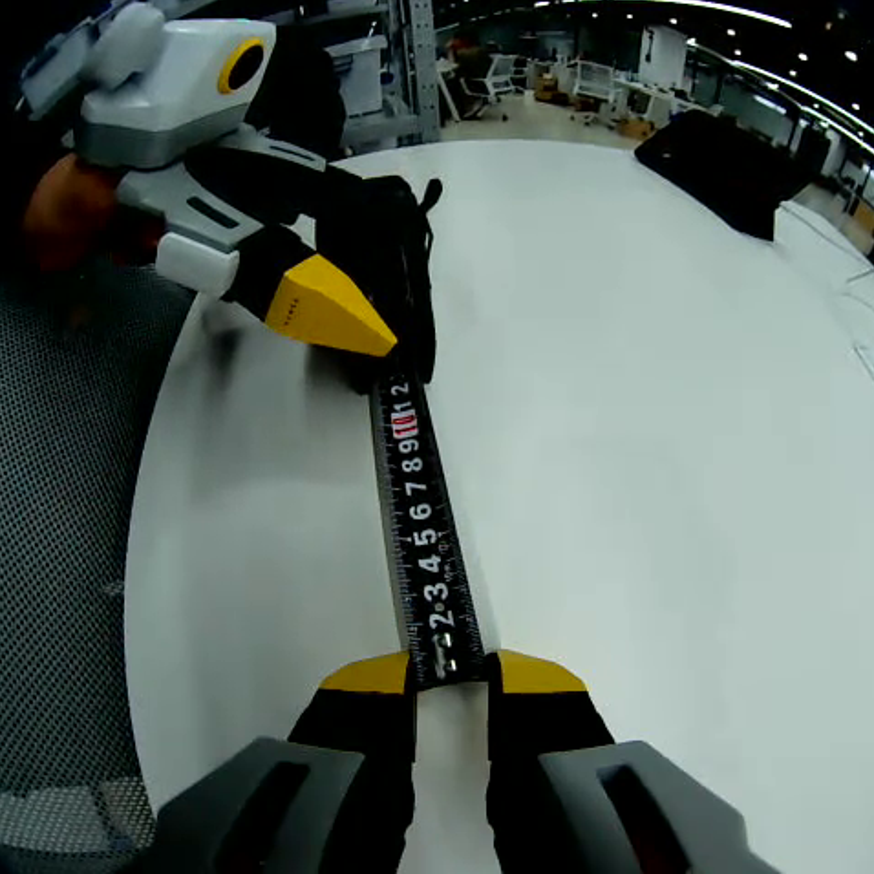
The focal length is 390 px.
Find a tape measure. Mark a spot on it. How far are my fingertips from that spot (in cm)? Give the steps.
Where the fingertips would meet: pixel (464, 637), depth ≈ 12.5 cm
Tape measure: pixel (426, 564), depth ≈ 11.7 cm
Forward = object depth - fingertip depth = 11.7 - 12.5 = -0.8 cm
Right of the fingertips ≈ -1.2 cm
Down from the fingertips ≈ -3.0 cm
Total distance = √(forward² + right² + down²) = √((-0.8)² + (-1.2)² + (-3.0)²) = 3.3 cm
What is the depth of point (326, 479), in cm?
16.0
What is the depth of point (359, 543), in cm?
14.7
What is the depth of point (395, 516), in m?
0.126
